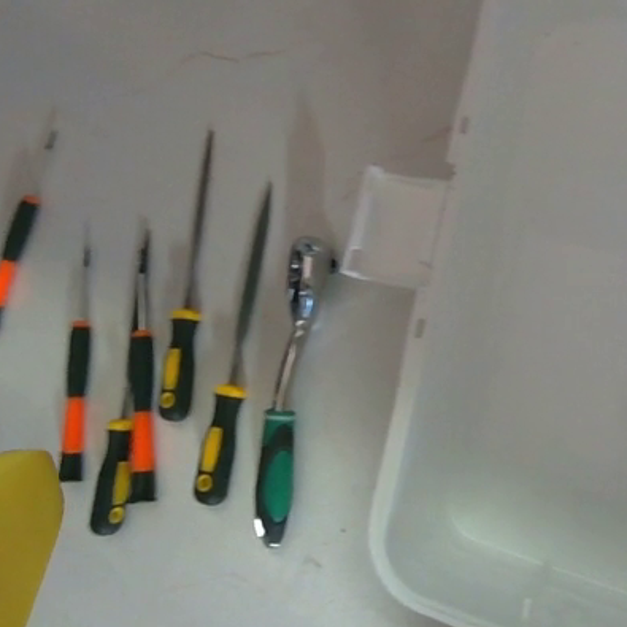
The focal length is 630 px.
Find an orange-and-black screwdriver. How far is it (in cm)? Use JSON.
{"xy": [80, 351], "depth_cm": 37.7}
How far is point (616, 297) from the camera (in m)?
0.267
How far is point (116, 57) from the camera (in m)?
0.433
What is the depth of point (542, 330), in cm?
27.6
